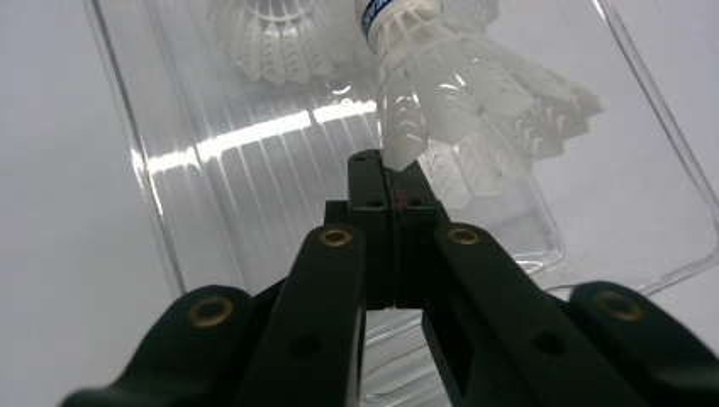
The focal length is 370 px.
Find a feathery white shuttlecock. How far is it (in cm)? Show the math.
Pixel: (285, 38)
Endpoints: (221, 43), (353, 43)
Size in pixels = 353 - 221 = 132 px
Real size ~ 6.6 cm
Distance = focal length * real size / size in pixels = 370 * 6.6 / 132 = 18.5 cm
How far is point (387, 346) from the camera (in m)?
0.17
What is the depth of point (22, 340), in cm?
15.1
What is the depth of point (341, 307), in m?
0.06
